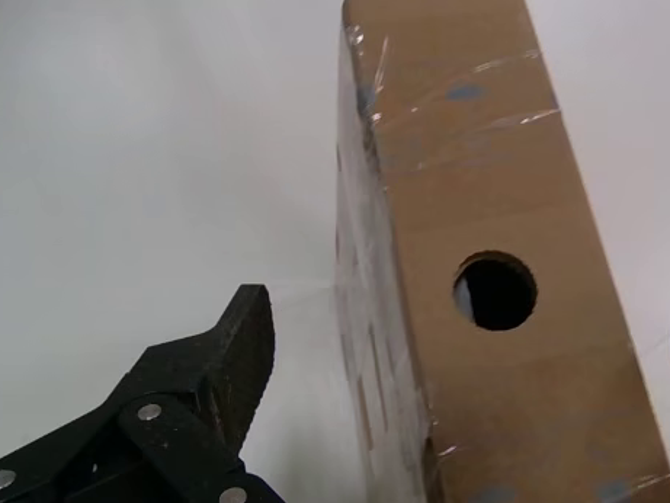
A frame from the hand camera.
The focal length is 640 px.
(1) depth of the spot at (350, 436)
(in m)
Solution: about 0.338 m
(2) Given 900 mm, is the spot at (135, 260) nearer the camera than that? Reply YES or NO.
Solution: YES
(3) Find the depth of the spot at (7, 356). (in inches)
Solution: about 14.5 in
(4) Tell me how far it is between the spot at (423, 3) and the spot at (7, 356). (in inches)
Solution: about 12.3 in
